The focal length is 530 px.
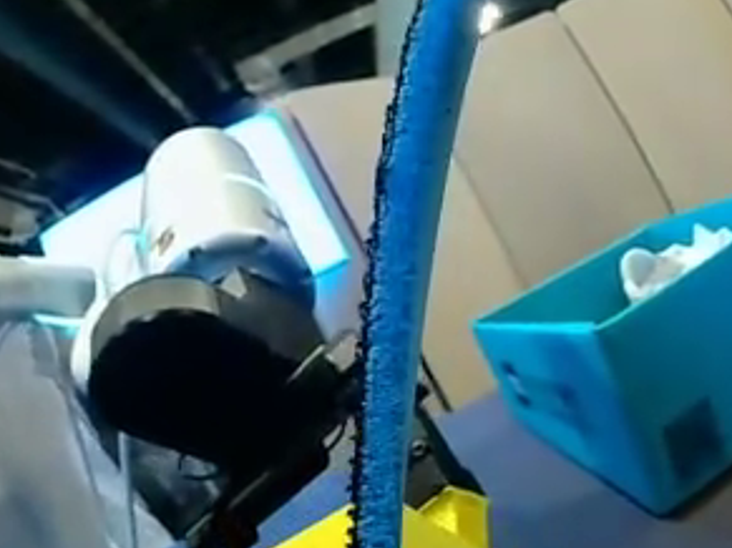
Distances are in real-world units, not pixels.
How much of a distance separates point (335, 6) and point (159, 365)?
586.1 cm

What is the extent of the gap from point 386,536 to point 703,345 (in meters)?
0.309

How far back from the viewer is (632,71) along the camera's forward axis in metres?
2.138

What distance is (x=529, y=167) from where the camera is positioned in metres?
2.261

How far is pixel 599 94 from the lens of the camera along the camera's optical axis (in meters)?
2.216

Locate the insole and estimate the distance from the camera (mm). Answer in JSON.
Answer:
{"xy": [406, 275], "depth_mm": 62}

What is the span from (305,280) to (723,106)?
8.265 ft

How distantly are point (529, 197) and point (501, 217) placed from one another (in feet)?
0.515

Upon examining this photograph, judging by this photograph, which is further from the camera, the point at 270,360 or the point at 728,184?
the point at 728,184

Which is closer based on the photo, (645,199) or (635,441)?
(635,441)

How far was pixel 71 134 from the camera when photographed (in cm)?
532.1

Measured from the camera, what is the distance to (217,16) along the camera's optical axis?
5.005 metres

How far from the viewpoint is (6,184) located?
5.200 m

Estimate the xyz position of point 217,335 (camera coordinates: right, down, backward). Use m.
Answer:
(-0.053, 0.022, -0.184)

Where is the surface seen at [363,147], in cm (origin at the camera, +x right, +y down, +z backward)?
(-1.1, -51.2, -209.8)

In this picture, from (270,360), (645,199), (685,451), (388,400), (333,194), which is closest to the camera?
(388,400)

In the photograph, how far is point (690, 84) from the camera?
6.665 ft

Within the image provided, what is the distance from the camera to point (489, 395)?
0.829 m
